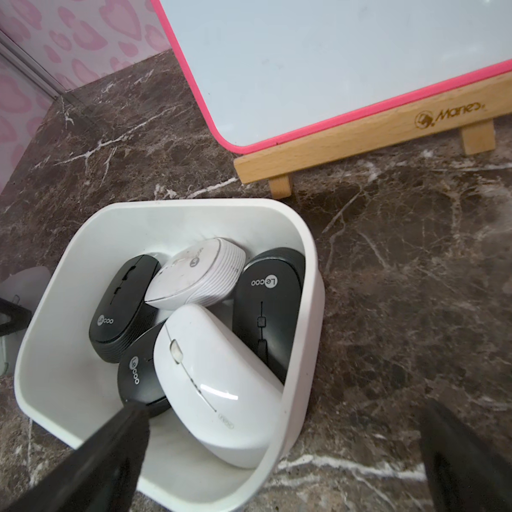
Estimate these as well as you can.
Query: Should the hand be moved left or right to match up with the wooden stand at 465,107? Use a full sentence.
Result: For alignment with the wooden stand, the direction of travel is right.
Query: How much more forward travel do the fingers need to be level with the white mouse at 220,386? A rough figure will do. Use a full sentence.
Result: Counting only the direction the gripper points, the white mouse at 220,386 is ahead of the jaw tips by 2 inches.
Query: lateral offset of the black mouse at 123,315 from the gripper fingers? A rough figure will do. Use a full sentence.
Result: In the left-right direction, the black mouse at 123,315 is displaced from the claw by 5 inches to the left.
Query: How far forward along the gripper's pointing direction does the wooden stand sit relative to the gripper's fingertips? A rough figure will do. Use a full sentence.
Result: Along the gripper's pointing direction, the wooden stand lies ahead of the fingertips by 5 inches.
Query: Tell me whether the jaws would still fall short of the black mouse at 123,315 once pushed 9 inches along their axis.
Result: no
Query: So is the white mouse at 220,386 left of the fingers, or right of them? Use a full sentence.
Result: To bring the tool in line with the white mouse at 220,386, nudge it left.
